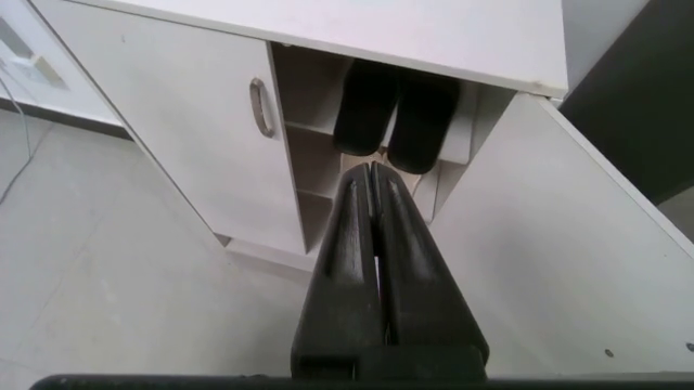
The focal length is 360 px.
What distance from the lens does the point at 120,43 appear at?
43.3 cm

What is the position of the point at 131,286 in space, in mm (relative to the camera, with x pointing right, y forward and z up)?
(-661, 1104, -287)

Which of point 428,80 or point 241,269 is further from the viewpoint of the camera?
point 241,269

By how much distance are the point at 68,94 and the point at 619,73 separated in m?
1.454

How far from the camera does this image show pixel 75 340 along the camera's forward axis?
3.410ft

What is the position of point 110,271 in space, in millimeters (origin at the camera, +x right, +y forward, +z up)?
(-739, 1120, -244)

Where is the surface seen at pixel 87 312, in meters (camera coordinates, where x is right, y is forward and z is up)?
(-0.776, 1.072, -0.358)

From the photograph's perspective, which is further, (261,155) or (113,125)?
(113,125)

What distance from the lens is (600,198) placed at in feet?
1.100

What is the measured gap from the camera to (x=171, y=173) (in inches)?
28.21

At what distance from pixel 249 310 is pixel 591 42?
1067 millimetres

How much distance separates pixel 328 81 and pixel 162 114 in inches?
11.34

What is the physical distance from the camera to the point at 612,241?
343 millimetres

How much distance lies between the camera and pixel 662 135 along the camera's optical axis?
17.19 inches

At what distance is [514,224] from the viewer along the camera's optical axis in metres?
0.466

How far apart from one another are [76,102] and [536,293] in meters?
1.409

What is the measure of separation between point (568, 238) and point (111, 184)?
53.08 inches

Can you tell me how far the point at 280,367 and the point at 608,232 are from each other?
94.7 centimetres

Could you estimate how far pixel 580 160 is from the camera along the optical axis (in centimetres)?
33.9

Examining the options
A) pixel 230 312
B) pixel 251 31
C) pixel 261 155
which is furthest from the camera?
pixel 230 312

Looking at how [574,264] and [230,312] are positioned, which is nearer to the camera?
[574,264]

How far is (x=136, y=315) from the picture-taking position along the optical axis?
1.072m

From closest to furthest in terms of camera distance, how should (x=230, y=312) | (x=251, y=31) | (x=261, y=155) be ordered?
(x=251, y=31), (x=261, y=155), (x=230, y=312)
